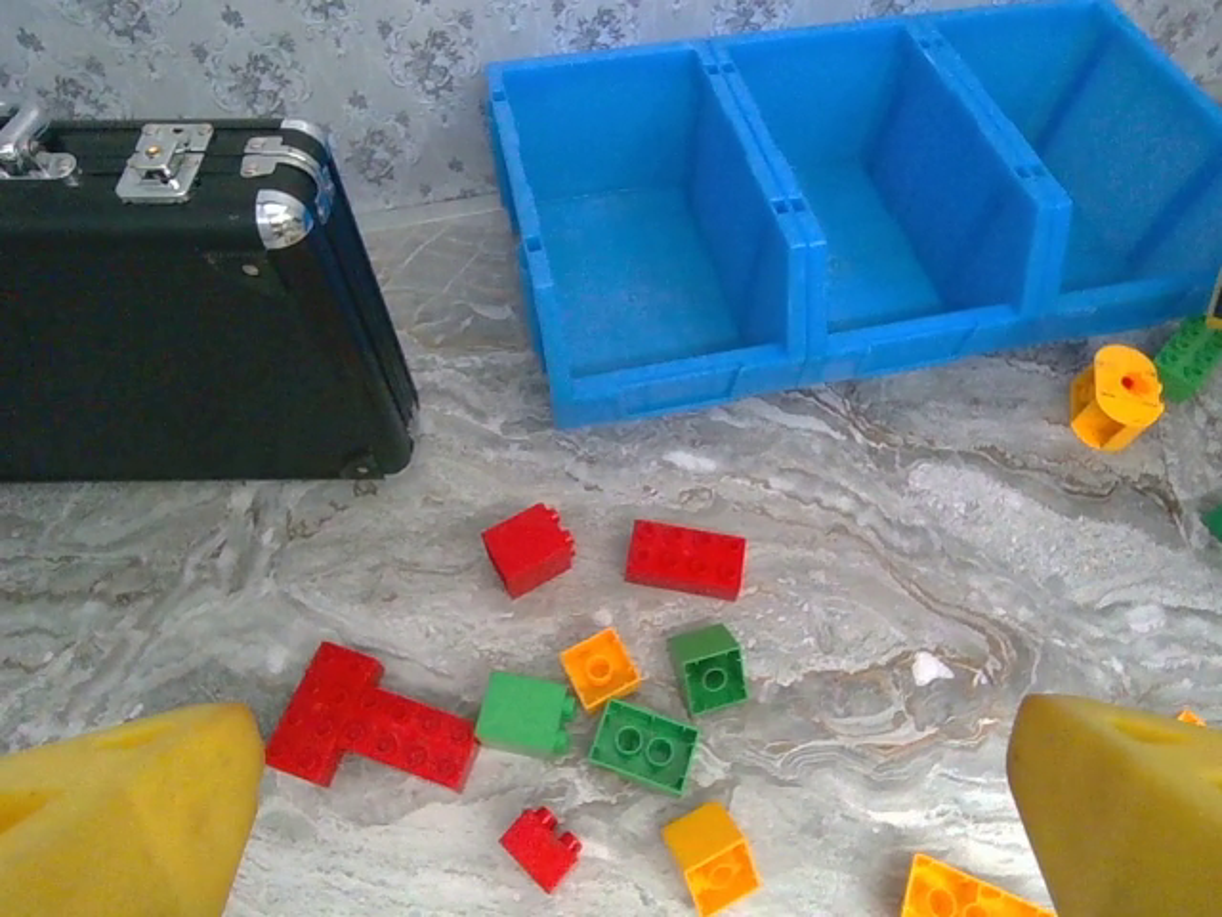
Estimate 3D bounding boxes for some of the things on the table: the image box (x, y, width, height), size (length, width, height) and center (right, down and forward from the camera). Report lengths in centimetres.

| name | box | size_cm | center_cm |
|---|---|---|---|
| green toy brick | [588, 699, 111, 98] | [4.9, 3.3, 2.2] | [1.7, 14.3, 37.2] |
| green toy brick | [668, 625, 80, 91] | [4.0, 3.4, 3.1] | [5.0, 10.9, 38.8] |
| orange toy brick | [559, 629, 83, 84] | [3.5, 3.2, 2.2] | [-0.5, 11.2, 39.1] |
| red toy brick | [483, 504, 92, 94] | [4.2, 3.3, 3.2] | [-4.5, 5.3, 42.0] |
| orange toy brick | [1069, 344, 96, 107] | [6.1, 4.5, 3.3] | [32.0, -3.6, 47.3] |
| blue plastic bin | [489, 44, 321, 382] | [23.3, 15.4, 11.4] | [1.5, -14.0, 48.7] |

